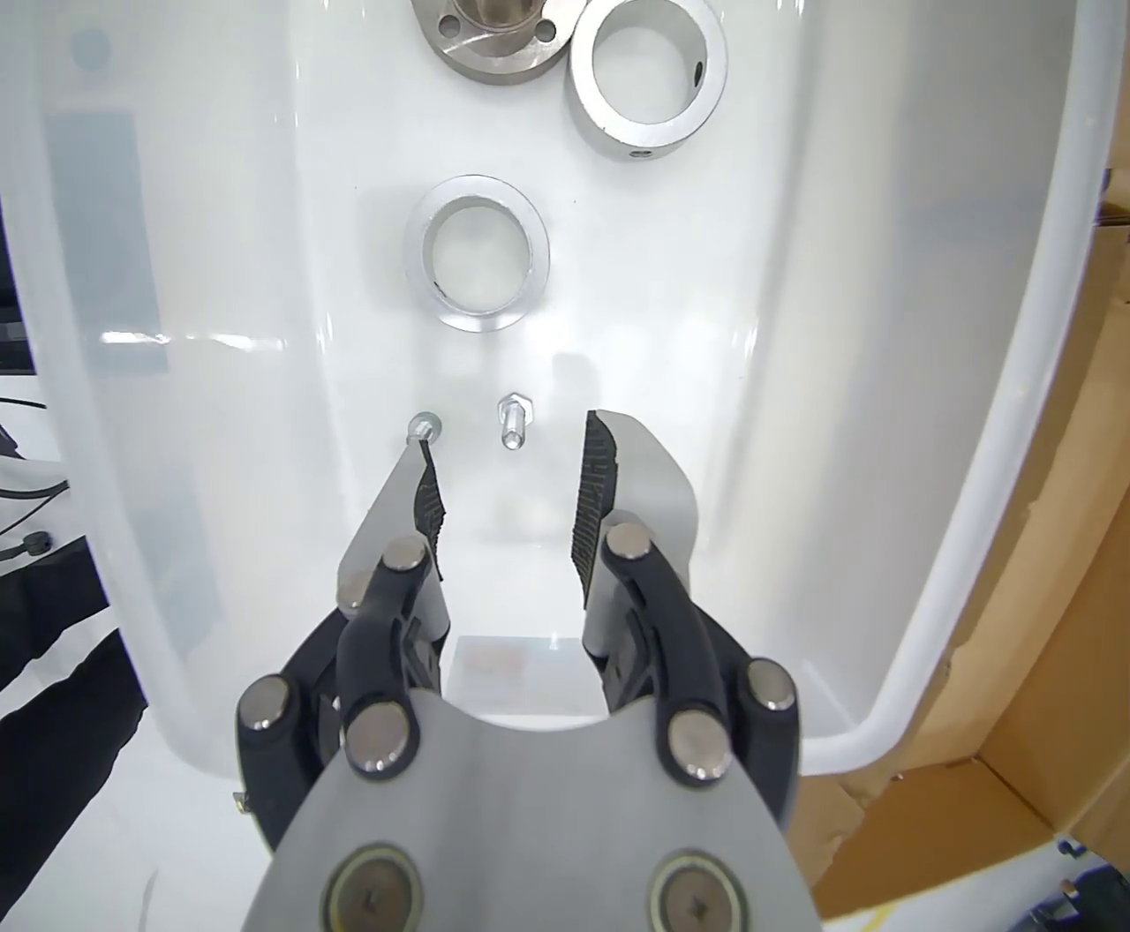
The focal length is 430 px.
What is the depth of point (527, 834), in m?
0.049
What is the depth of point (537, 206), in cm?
15.2
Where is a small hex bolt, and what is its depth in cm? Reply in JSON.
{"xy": [514, 422], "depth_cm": 17.8}
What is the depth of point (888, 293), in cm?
14.1
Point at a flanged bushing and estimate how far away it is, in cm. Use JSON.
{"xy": [498, 37], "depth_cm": 12.4}
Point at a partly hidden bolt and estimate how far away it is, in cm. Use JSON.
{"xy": [423, 426], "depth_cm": 17.6}
